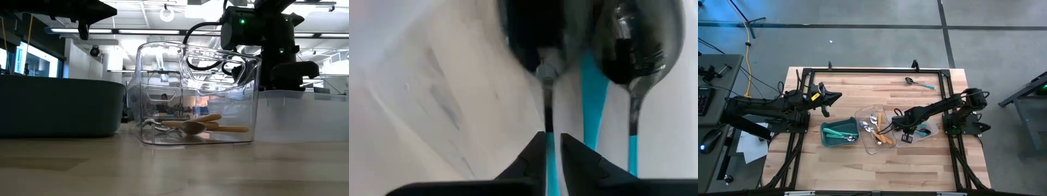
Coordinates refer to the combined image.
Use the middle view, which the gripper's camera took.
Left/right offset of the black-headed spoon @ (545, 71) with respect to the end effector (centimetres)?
left: 0.8 centimetres
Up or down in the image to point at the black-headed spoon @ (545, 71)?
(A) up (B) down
A
